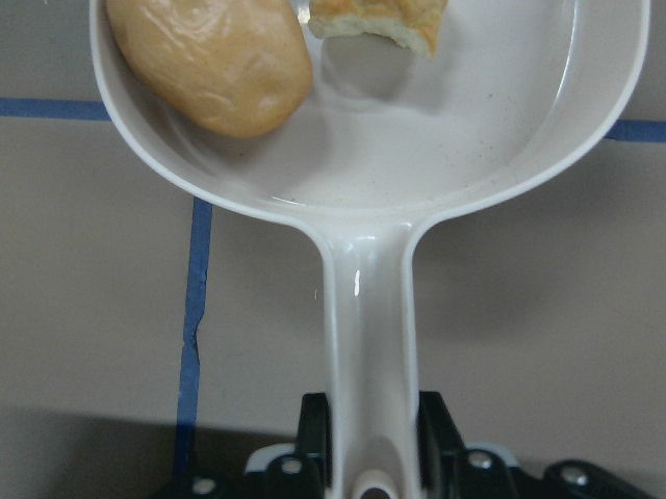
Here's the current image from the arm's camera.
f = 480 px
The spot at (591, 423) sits 0.22 meters from the camera.
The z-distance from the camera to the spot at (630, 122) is 0.23 meters.
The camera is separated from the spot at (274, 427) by 0.24 meters.
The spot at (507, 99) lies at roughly 0.22 meters from the camera.
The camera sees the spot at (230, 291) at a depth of 0.24 meters.
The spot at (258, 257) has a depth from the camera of 0.24 meters.
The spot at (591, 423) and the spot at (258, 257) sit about 0.18 meters from each other.
